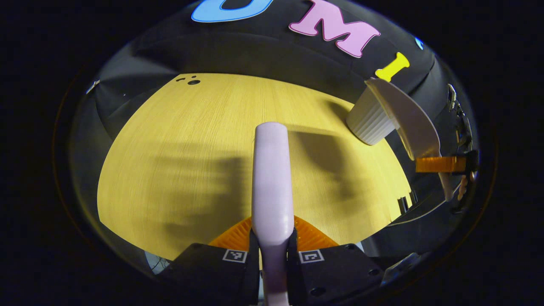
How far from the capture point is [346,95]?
0.628 metres

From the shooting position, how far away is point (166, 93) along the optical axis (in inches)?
13.40

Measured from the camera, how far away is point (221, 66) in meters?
0.466

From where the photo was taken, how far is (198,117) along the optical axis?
30.7cm

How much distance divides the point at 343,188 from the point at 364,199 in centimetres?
8.3

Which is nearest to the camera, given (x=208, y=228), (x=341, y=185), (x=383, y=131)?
(x=208, y=228)

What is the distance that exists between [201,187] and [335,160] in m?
0.329

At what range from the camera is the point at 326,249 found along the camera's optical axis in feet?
0.209

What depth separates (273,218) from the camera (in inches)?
3.93

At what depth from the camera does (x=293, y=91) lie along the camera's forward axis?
540mm

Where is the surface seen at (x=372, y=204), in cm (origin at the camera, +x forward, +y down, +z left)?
(27.7, 15.5, -27.8)

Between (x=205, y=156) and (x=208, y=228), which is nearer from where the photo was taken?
(x=208, y=228)

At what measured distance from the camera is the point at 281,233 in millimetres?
94

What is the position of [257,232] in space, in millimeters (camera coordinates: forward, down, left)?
(96, 73, 12)

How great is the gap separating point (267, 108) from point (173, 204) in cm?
38.1

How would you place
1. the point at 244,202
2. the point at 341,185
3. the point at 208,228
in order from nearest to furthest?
the point at 208,228 → the point at 244,202 → the point at 341,185

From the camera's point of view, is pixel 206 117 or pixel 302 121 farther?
pixel 302 121

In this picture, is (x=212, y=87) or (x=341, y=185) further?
(x=212, y=87)

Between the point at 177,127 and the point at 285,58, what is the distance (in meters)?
0.520

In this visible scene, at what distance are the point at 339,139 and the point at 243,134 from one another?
0.304m

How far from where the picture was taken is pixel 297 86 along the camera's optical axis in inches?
23.40

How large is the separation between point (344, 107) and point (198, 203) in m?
0.765

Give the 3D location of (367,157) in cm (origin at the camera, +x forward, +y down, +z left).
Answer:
(39.7, 0.8, -34.0)
